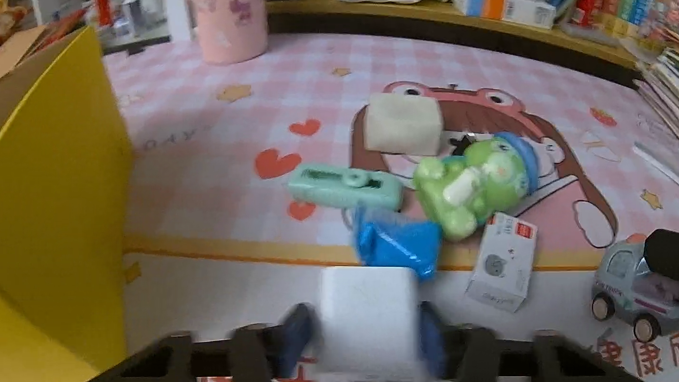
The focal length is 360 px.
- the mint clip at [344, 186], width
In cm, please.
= 2.7
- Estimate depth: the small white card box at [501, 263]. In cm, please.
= 17.7
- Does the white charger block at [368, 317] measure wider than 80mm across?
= no
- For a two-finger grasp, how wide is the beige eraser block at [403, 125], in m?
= 0.057
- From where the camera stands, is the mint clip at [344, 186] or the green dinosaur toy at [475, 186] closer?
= green dinosaur toy
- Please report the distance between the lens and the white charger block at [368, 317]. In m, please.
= 0.137
